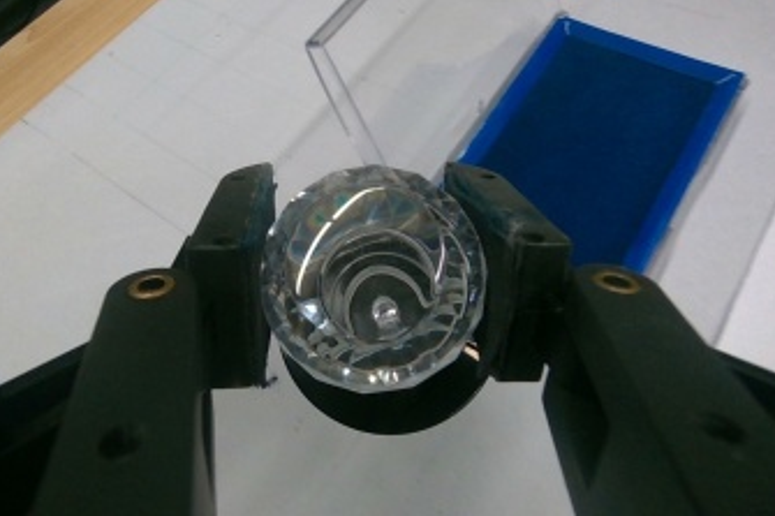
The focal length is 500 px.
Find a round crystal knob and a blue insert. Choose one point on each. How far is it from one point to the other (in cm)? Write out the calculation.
Round crystal knob: pixel (371, 267), depth ≈ 9.1 cm
Blue insert: pixel (598, 133), depth ≈ 21.2 cm
Offset across the image ≈ 11.7 cm
Depth offset = 21.2 - 9.1 = 12.1 cm
Total distance = sqrt(offset across the image^2 + depth offset^2) = sqrt(11.7^2 + 12.1^2) = 16.8 cm
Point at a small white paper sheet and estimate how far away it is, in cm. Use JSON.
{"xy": [773, 322], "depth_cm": 18.2}
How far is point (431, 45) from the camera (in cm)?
26.8
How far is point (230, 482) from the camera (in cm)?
18.1
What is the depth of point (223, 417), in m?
0.192
